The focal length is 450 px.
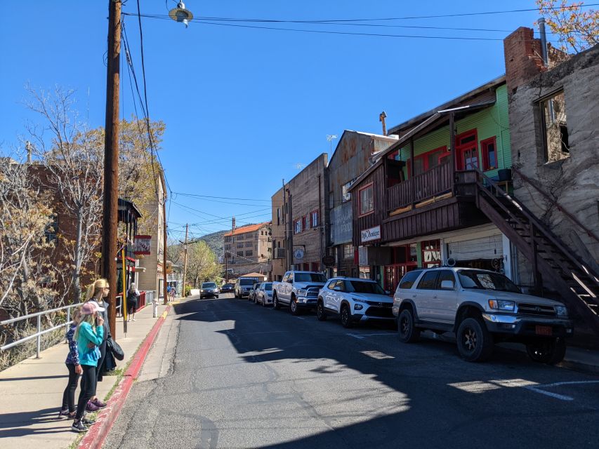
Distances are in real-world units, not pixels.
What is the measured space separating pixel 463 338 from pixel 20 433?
7.50 m

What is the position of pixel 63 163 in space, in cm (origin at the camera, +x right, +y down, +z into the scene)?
(-878, -229, 1680)

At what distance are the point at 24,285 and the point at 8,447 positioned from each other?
38.9 ft

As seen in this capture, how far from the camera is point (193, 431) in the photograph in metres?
5.16

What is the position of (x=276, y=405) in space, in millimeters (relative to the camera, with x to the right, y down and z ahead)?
(-312, 2437, 6086)

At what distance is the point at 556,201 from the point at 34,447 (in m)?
12.5

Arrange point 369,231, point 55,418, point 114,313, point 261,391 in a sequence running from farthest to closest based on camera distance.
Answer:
1. point 369,231
2. point 114,313
3. point 261,391
4. point 55,418

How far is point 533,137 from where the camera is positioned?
1292 cm

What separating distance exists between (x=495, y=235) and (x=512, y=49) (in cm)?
575

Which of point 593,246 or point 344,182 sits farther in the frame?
point 344,182

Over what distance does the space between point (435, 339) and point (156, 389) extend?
759cm

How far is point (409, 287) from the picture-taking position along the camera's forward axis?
1155 centimetres

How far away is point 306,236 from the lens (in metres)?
32.5

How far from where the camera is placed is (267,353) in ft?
32.8

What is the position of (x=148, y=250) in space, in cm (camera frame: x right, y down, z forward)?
(-747, 127, 2234)

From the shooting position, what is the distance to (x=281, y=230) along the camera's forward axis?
39375 millimetres

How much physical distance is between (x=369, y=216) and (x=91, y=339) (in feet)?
53.5

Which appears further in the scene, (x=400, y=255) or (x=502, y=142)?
(x=400, y=255)

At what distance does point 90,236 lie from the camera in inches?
693

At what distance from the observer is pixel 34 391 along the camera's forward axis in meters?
6.74

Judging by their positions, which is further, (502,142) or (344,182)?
(344,182)

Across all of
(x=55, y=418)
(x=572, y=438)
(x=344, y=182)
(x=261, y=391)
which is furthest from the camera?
(x=344, y=182)

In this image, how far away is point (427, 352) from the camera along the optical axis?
987cm
